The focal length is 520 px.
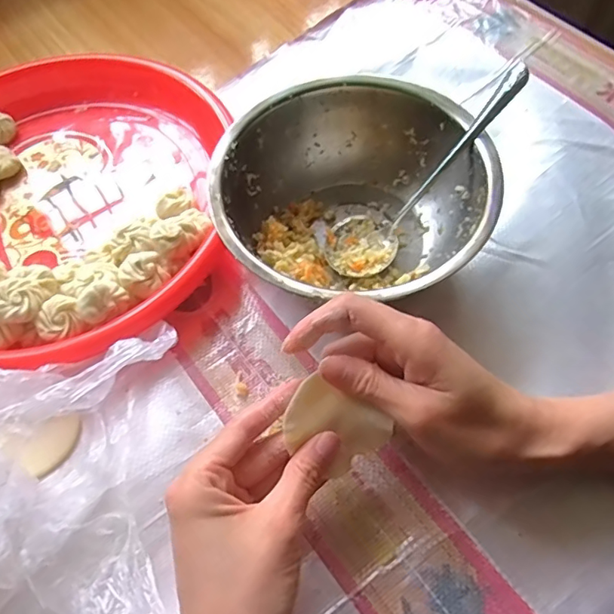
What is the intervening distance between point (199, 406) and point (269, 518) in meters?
0.11

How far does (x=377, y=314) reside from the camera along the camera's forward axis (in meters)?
0.27

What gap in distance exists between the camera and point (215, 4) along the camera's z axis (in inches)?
22.30

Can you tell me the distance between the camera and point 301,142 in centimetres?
41.4

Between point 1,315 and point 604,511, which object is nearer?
point 604,511

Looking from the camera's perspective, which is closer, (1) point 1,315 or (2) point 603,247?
(1) point 1,315

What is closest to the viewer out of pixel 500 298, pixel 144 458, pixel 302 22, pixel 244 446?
pixel 244 446

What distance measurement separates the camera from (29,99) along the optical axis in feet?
1.57

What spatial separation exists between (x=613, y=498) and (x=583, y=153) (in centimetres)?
27.1

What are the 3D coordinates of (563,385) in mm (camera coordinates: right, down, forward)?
(163, 50, 334)

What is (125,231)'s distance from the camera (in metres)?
0.38

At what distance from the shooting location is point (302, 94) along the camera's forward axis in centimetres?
38.3

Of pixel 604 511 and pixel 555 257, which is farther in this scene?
pixel 555 257

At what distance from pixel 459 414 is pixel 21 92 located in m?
0.47

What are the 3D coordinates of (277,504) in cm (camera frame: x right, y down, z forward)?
(-1.4, 9.8, 25.9)

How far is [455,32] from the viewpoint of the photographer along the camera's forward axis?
0.52m

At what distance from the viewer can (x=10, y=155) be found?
1.473 ft

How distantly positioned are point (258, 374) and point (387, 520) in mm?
122

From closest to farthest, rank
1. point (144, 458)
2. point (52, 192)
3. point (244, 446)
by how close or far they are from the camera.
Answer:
point (244, 446)
point (144, 458)
point (52, 192)

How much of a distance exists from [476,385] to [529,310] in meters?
0.12

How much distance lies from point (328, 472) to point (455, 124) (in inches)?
9.72

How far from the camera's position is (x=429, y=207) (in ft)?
1.33

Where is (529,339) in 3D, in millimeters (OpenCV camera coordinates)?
(150, 22, 352)
